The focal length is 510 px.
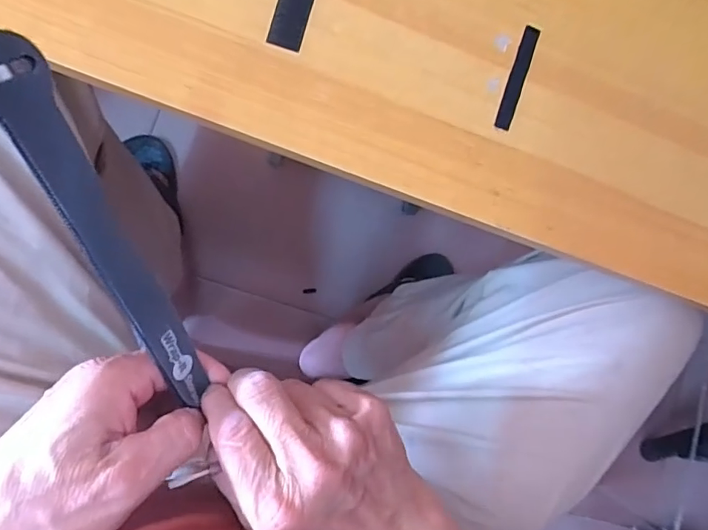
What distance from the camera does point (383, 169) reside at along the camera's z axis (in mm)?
301

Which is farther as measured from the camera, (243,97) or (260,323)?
(260,323)

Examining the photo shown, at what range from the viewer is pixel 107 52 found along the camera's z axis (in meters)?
0.271

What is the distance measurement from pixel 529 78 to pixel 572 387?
0.692 feet

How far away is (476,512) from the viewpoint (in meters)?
0.352

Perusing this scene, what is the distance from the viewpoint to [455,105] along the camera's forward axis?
31.0cm

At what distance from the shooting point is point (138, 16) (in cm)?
28.0

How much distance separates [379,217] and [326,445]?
58.4 centimetres

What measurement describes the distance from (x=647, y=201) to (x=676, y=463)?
70.0cm

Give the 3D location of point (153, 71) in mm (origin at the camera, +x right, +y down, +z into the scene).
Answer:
(-110, -106, 278)

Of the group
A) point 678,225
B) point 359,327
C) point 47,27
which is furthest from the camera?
point 359,327

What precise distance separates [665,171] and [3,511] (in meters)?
0.400

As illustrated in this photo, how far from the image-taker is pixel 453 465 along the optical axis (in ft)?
1.190

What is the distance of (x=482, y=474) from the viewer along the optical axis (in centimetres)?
35.7

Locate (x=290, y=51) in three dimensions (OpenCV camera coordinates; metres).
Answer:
(-0.037, -0.124, 0.294)

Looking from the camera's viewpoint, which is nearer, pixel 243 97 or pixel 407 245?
pixel 243 97

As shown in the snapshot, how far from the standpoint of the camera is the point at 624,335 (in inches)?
14.01

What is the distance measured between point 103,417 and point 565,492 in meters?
0.305

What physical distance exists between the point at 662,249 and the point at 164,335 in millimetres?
316

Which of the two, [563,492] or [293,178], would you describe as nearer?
[563,492]

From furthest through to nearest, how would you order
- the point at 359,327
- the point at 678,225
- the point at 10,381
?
the point at 359,327, the point at 678,225, the point at 10,381

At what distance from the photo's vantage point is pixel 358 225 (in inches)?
30.85

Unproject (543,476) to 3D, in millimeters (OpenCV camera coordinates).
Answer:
(132, 147, 354)
